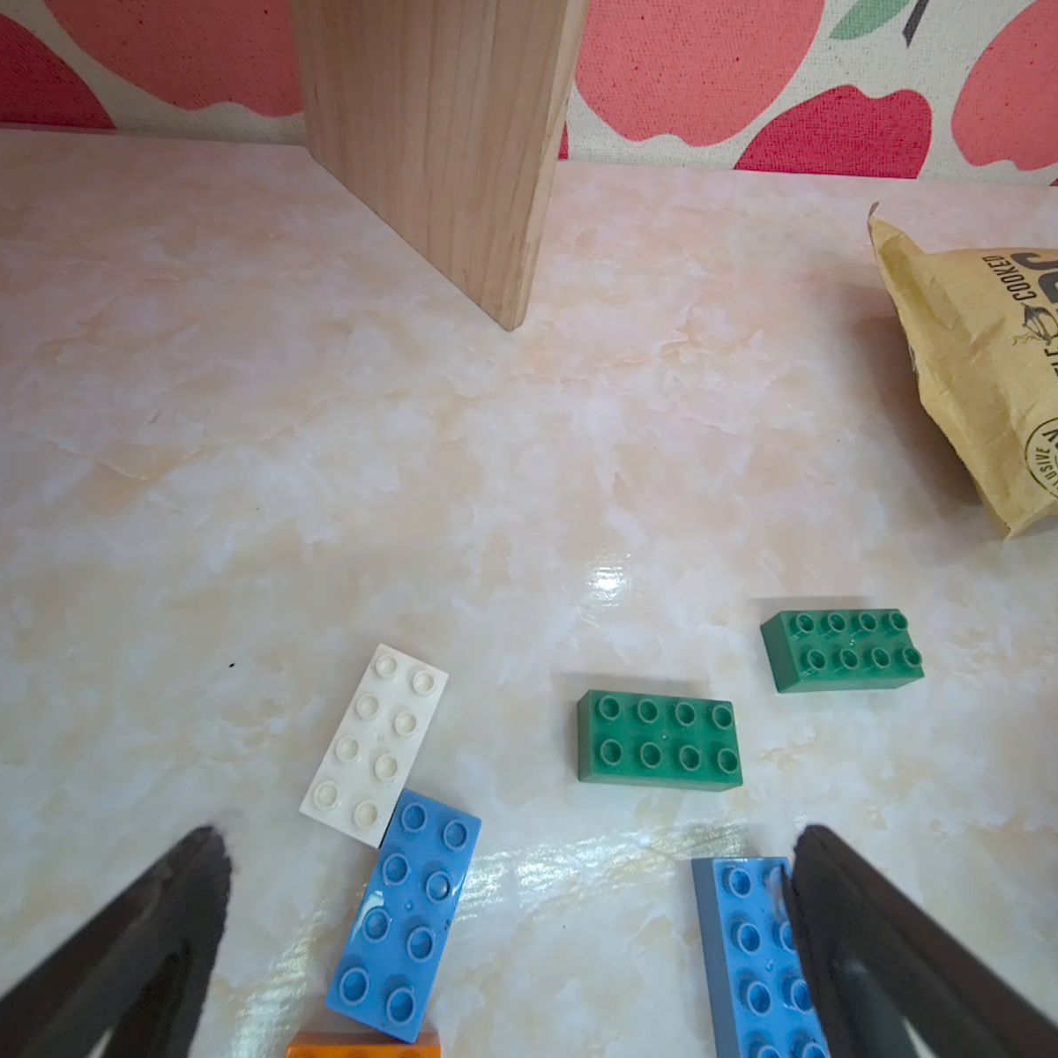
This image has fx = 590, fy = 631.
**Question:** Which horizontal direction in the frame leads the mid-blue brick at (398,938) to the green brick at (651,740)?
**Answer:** right

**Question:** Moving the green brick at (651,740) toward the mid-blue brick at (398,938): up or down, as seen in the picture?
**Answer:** down

